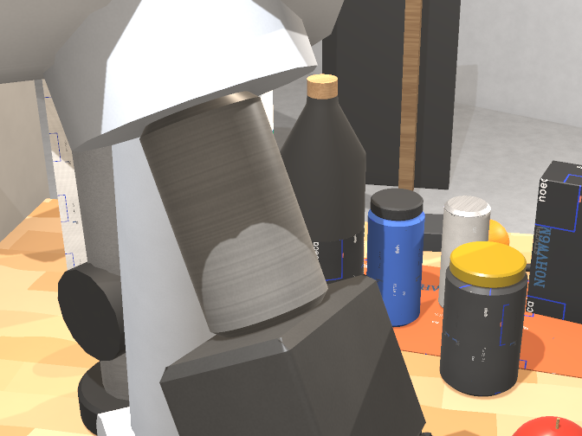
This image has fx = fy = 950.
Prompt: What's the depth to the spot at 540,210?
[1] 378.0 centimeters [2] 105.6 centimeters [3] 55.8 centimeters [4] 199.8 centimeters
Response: 2

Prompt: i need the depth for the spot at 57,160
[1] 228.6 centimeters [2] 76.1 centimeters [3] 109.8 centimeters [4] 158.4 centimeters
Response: 3

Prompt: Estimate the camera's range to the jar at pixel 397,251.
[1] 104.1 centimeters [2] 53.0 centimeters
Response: 1

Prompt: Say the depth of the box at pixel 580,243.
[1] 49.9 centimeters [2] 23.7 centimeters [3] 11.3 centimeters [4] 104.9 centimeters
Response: 4

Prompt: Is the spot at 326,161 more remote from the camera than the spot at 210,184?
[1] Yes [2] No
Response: 1

